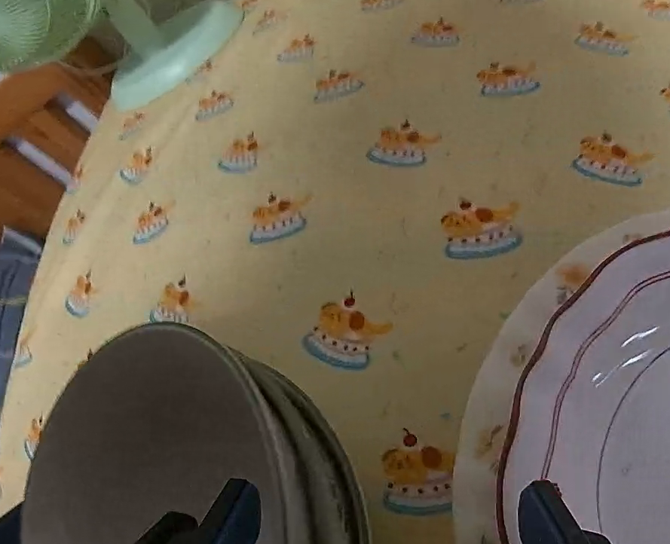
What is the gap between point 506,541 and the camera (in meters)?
0.11

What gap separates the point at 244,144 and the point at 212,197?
4.6 centimetres

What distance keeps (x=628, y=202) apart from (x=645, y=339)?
93mm

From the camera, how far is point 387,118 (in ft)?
0.92

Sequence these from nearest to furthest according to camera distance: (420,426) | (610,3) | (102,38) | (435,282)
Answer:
(420,426) → (435,282) → (610,3) → (102,38)

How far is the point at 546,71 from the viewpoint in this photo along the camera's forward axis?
25.4 cm

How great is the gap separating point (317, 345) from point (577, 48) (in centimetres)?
25.4

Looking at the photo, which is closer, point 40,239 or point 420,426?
point 420,426

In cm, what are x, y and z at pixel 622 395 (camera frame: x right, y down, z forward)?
(9.8, 3.8, 13.2)

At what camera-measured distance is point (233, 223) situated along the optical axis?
0.29 metres

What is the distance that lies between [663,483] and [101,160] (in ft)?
1.62

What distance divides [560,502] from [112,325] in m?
0.29

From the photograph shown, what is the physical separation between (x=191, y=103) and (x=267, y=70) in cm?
7.7

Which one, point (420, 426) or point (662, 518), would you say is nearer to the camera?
point (662, 518)

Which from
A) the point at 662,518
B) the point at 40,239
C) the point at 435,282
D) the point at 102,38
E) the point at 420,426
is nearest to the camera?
the point at 662,518

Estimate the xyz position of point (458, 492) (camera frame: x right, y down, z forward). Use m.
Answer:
(0.039, 0.069, 0.131)

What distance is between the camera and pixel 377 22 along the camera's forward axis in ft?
1.12

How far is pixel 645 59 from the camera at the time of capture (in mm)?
232

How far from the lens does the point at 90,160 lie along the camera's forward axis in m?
0.43

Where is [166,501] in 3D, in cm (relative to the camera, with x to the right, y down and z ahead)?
(-6.4, 7.9, 14.6)

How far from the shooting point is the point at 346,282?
23.3 cm

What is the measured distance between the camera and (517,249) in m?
0.20

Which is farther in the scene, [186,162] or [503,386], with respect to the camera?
[186,162]
